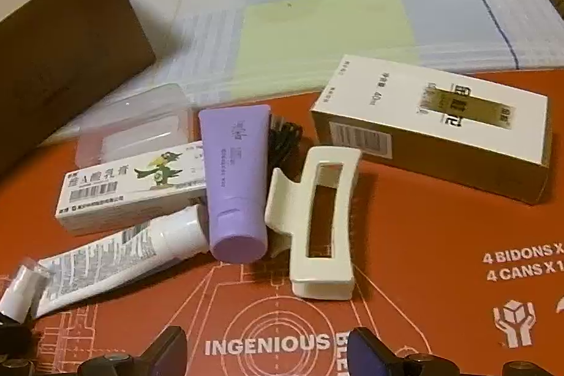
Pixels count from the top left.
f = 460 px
A sideways reach starts at the white tube at pixel column 109, row 263 and ends at the purple tube at pixel column 236, row 133. Which image direction is that, left or right?
(A) left (B) right
(B)
If the white tube at pixel column 109, row 263 were dragged vertically to the bottom of the photo, would the bottom-left quarter contain it?
(A) yes (B) no
(A)
